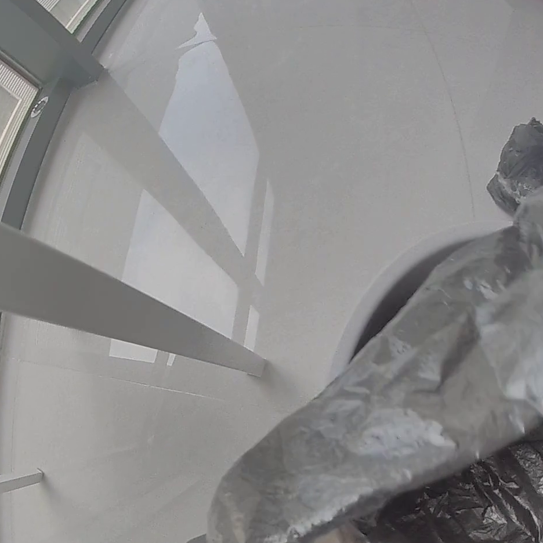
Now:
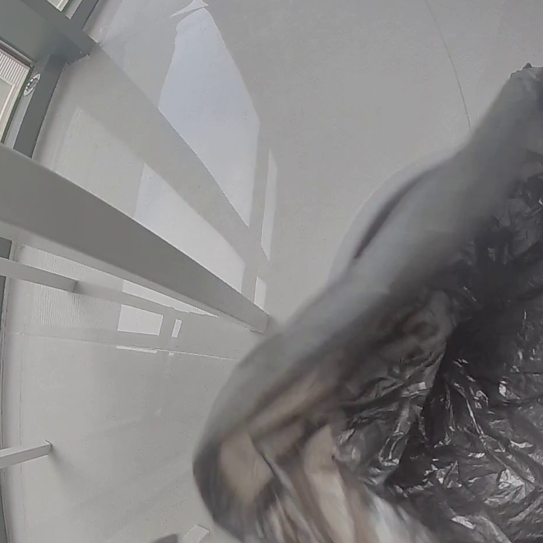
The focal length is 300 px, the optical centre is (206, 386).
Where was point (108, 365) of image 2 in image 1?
[101, 395]
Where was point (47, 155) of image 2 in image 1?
[52, 177]
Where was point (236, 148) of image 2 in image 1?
[235, 183]
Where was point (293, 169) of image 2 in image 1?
[290, 207]
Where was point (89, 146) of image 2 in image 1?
[88, 171]
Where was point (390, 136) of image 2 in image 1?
[386, 176]
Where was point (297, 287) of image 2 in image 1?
[291, 326]
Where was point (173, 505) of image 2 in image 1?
[161, 531]
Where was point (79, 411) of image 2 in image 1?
[70, 438]
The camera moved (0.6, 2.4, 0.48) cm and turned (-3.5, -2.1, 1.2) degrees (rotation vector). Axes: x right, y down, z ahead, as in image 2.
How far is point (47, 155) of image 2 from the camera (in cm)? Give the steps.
Same point in image 1: (52, 177)
Lens distortion: too large to triangulate
Depth by eye ≈ 54.9 cm
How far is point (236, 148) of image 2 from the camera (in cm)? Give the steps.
Same point in image 1: (235, 183)
Lens distortion: too large to triangulate
Depth by eye ≈ 38.3 cm
